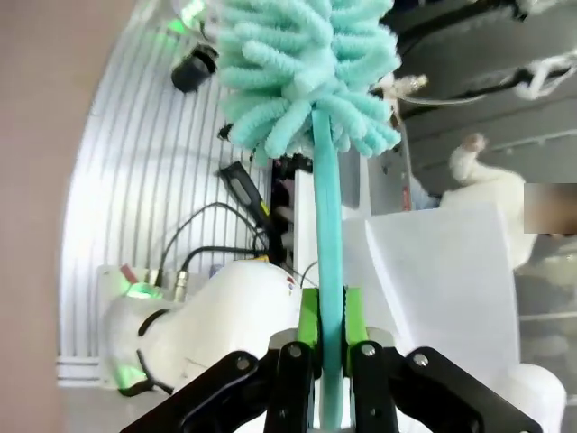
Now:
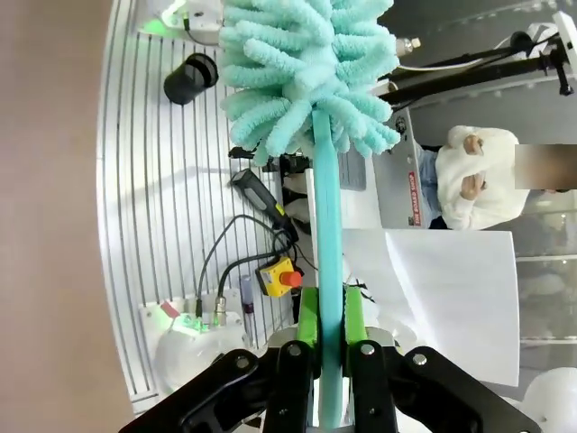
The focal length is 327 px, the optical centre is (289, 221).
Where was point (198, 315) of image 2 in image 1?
[157, 285]
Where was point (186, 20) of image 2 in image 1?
[202, 23]
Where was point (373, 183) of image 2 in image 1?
[368, 205]
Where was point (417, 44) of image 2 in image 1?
[423, 81]
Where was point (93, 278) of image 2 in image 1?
[55, 194]
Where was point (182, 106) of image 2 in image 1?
[184, 94]
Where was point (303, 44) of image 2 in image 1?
moved
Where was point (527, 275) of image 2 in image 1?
[535, 339]
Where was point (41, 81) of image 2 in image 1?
[64, 28]
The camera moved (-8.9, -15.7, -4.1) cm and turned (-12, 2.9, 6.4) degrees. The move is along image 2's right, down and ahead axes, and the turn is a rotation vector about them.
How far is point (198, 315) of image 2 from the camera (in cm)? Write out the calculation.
Match in image 1: (157, 285)
Lens distortion: too large to triangulate
Estimated depth: about 62.2 cm
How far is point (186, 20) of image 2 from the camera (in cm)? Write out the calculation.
Match in image 1: (202, 23)
Lens distortion: too large to triangulate
Estimated depth: about 62.8 cm
